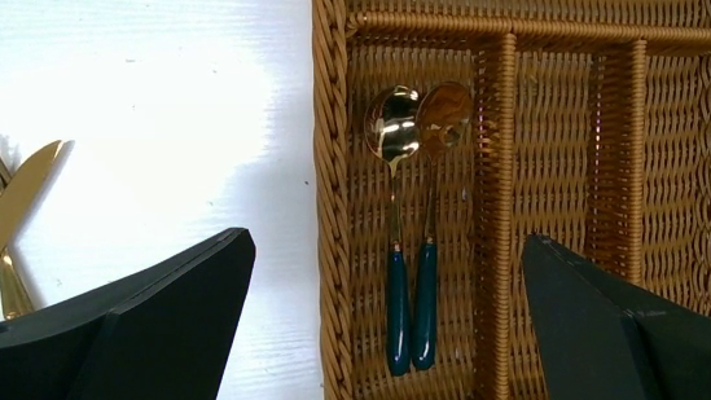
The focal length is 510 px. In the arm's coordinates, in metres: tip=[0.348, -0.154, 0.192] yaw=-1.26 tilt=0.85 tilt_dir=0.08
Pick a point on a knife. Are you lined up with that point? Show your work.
Knife: pixel (13, 203)
Where the gripper would land if it went straight down: (336, 204)
Gap right in the image ≈ -0.172 m
Gap up in the image ≈ -0.003 m
Image right, in the arm's axes = (cos(yaw), sin(yaw)) = (cos(-1.26), sin(-1.26)) = (0.306, -0.952)
Image up, in the arm's axes = (-sin(yaw), cos(yaw)) = (0.952, 0.306)
Move = gap right · image right + gap up · image up = -0.172 · (0.306, -0.952) + (-0.003) · (0.952, 0.306) = (-0.055, 0.163) m
Target = tip + move = (0.348, -0.154) + (-0.055, 0.163) = (0.293, 0.009) m
Length of the move = √((-0.055)² + 0.163²) = 0.172 m
Lined up (within 0.02 m)? 0.172 ≥ 0.02, so no
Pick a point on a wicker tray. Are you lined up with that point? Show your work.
Wicker tray: pixel (606, 9)
Where the gripper would land if it went straight down: (336, 204)
Gap right in the image ≈ 0.189 m
Gap up in the image ≈ 0.126 m
Image right, in the arm's axes = (cos(yaw), sin(yaw)) = (cos(-1.26), sin(-1.26)) = (0.306, -0.952)
Image up, in the arm's axes = (-sin(yaw), cos(yaw)) = (0.952, 0.306)
Move = gap right · image right + gap up · image up = 0.189 · (0.306, -0.952) + 0.126 · (0.952, 0.306) = (0.178, -0.141) m
Target = tip + move = (0.348, -0.154) + (0.178, -0.141) = (0.526, -0.295) m
Length of the move = √(0.178² + (-0.141)²) = 0.227 m
Lined up (within 0.02 m)? 0.227 ≥ 0.02, so no
